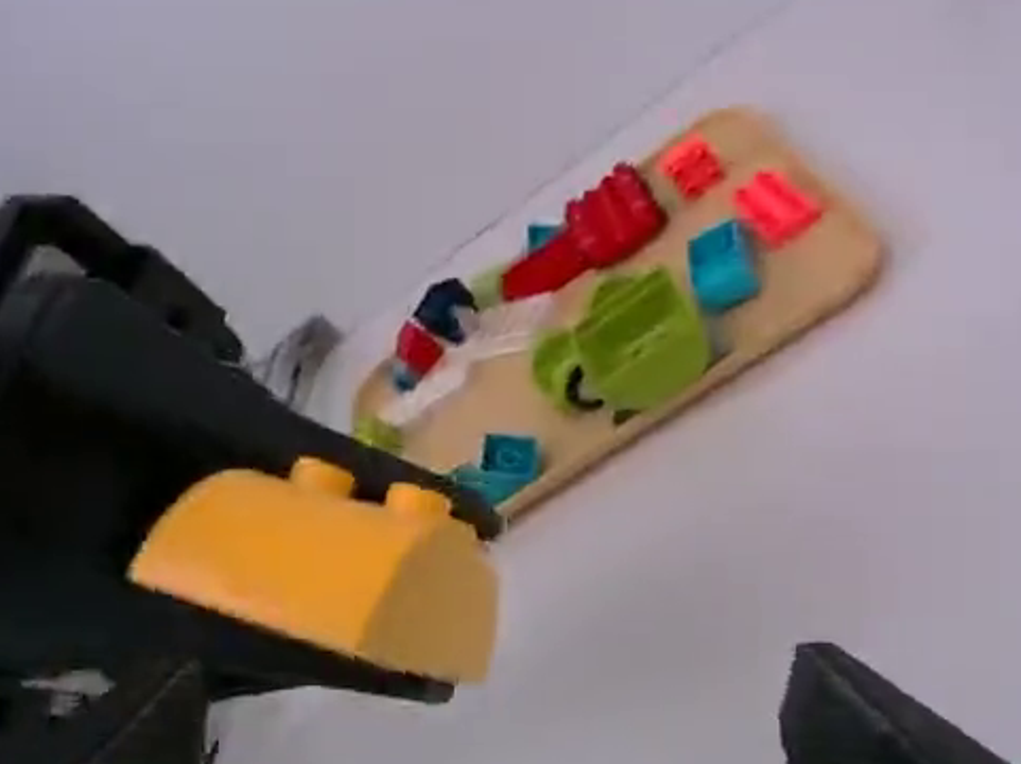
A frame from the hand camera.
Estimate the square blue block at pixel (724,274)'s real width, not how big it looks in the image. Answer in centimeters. 3.5 centimeters
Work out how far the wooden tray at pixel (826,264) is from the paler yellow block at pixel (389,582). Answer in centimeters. 39.6 centimeters
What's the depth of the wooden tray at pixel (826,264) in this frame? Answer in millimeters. 434 millimeters
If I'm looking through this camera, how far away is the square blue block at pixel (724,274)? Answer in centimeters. 45.6 centimeters
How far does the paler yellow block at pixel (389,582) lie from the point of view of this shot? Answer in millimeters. 95 millimeters
